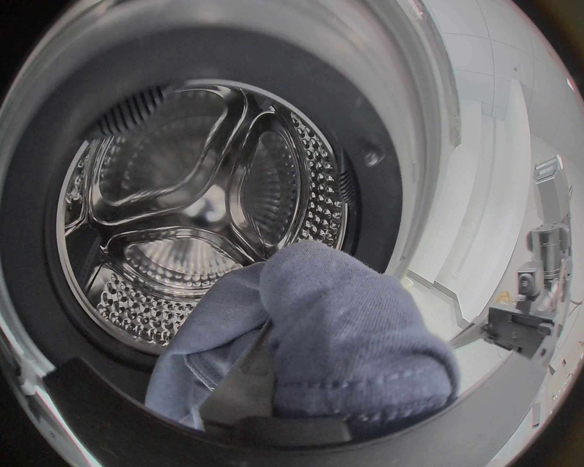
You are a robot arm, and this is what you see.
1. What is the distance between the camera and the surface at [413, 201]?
approximately 144 millimetres
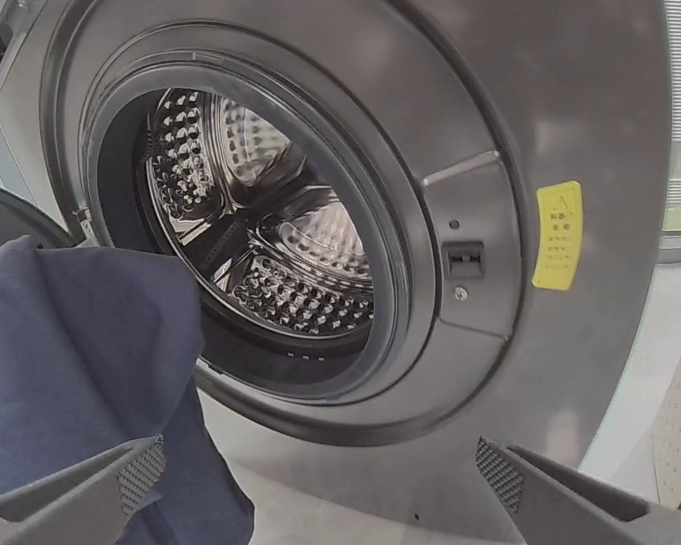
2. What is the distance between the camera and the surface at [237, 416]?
approximately 418 millimetres
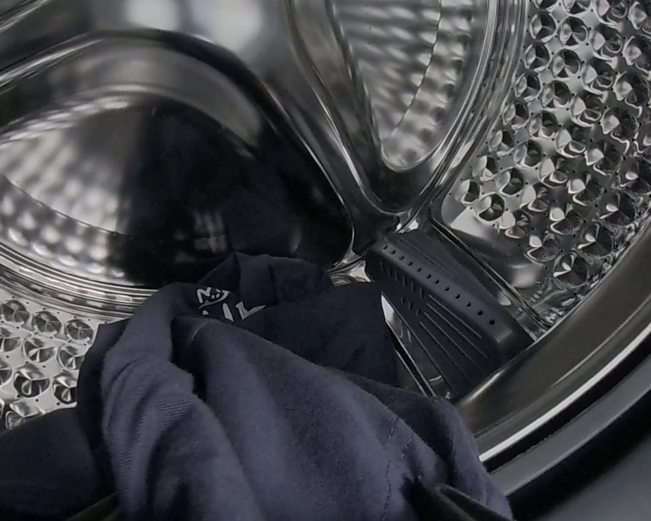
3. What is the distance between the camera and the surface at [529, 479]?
approximately 82 millimetres
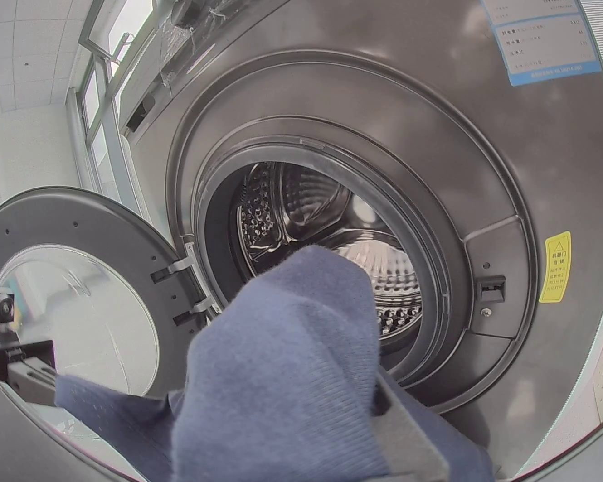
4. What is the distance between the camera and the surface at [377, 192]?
approximately 160 millimetres
